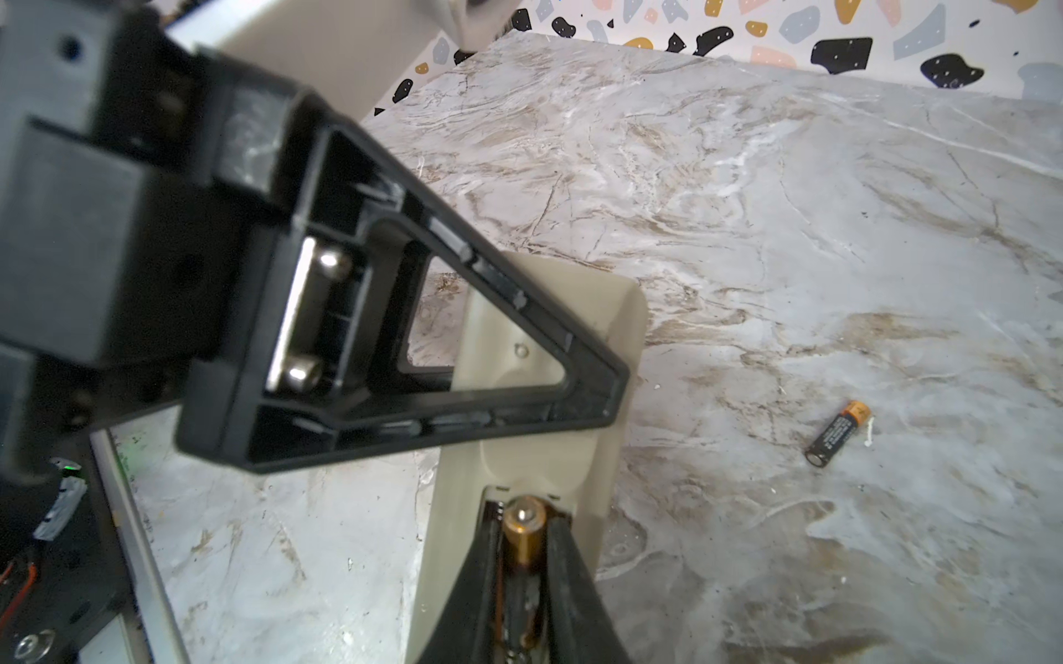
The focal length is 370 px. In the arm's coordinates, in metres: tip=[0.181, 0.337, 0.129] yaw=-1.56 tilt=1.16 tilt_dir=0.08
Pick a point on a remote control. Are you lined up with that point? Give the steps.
Remote control: at (547, 457)
Where the gripper would land if it went straight down: (518, 541)
Error right in the picture ≈ 0.009 m
Error up in the picture ≈ 0.015 m
Picture right, in the arm's axes = (cos(yaw), sin(yaw)) = (cos(-1.56), sin(-1.56)) = (0.011, -1.000)
Picture up, in the arm's axes = (-sin(yaw), cos(yaw)) = (1.000, 0.011)
Move = error right · picture right + error up · picture up = 0.009 · (0.011, -1.000) + 0.015 · (1.000, 0.011) = (0.015, -0.009) m
Target = tip + move = (0.181, 0.337) + (0.015, -0.009) = (0.196, 0.328) m
Length of the move = √(0.015² + (-0.009)²) = 0.017 m
Lined up (within 0.02 m)? 0.017 < 0.02, so yes
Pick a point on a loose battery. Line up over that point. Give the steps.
Loose battery: at (836, 433)
Where the gripper would land if it went straight down: (518, 541)
Error right in the picture ≈ 0.151 m
Error up in the picture ≈ 0.061 m
Picture right, in the arm's axes = (cos(yaw), sin(yaw)) = (cos(-1.56), sin(-1.56)) = (0.011, -1.000)
Picture up, in the arm's axes = (-sin(yaw), cos(yaw)) = (1.000, 0.011)
Move = error right · picture right + error up · picture up = 0.151 · (0.011, -1.000) + 0.061 · (1.000, 0.011) = (0.063, -0.150) m
Target = tip + move = (0.181, 0.337) + (0.063, -0.150) = (0.244, 0.187) m
Length of the move = √(0.063² + (-0.150)²) = 0.163 m
Lined up before moving (within 0.02 m)? 0.163 ≥ 0.02, so no
